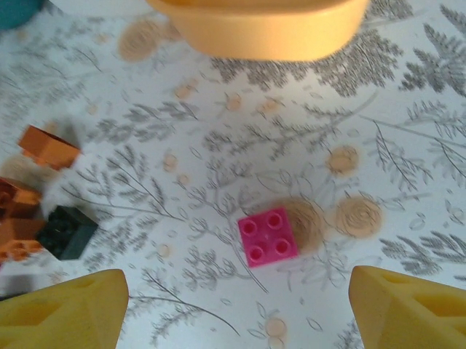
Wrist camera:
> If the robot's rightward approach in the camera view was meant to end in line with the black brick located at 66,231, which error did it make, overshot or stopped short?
overshot
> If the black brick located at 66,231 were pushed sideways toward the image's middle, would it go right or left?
right
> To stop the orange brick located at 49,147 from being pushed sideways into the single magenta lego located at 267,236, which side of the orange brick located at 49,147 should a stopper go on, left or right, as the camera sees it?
right
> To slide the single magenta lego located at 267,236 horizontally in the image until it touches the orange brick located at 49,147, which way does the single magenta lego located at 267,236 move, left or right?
left
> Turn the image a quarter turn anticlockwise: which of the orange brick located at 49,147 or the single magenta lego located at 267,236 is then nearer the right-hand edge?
the single magenta lego
